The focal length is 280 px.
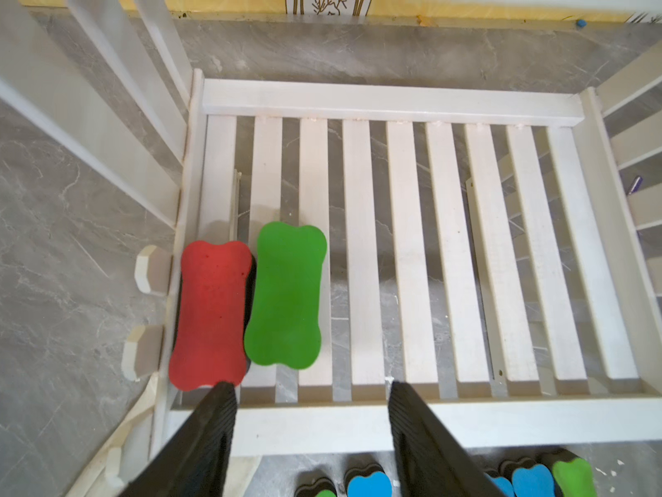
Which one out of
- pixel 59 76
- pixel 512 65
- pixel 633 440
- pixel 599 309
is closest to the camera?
pixel 59 76

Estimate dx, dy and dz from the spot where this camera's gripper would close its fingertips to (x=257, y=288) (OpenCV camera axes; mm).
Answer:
(-31, -29, 48)

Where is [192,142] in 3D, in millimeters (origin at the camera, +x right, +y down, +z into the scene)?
(-86, -62, 162)

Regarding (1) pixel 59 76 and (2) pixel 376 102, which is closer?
(1) pixel 59 76

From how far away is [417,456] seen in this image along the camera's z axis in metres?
0.076

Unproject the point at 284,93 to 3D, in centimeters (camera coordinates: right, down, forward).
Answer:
(-3.3, -10.2, 18.9)

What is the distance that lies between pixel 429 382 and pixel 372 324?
0.140 ft

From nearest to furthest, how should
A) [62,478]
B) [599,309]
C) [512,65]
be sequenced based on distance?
[599,309]
[62,478]
[512,65]

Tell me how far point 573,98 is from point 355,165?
17.6cm

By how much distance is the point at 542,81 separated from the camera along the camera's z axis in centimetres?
41.2

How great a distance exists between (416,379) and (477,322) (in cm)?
5.1

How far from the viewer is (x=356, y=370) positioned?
6.20 inches

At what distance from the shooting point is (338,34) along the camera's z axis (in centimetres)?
38.4

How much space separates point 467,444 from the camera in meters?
0.153

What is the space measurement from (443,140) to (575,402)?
16.6 cm

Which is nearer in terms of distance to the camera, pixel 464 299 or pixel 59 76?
pixel 59 76

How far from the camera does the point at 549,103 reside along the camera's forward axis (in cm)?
21.7

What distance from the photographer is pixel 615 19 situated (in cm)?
48.3

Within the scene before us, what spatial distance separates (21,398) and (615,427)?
0.452 metres

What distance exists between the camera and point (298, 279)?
148 mm

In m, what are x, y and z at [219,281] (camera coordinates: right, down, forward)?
(-0.059, 0.016, 0.142)

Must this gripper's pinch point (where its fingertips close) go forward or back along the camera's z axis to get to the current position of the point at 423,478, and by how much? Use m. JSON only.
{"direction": "back", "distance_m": 0.020}

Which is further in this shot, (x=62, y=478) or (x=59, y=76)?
(x=62, y=478)

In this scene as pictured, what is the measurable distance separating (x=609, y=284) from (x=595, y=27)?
486 mm

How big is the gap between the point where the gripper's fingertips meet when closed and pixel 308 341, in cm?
4.5

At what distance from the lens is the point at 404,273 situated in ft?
0.575

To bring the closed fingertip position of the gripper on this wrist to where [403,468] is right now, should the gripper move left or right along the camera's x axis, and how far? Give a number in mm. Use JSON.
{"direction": "right", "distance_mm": 29}
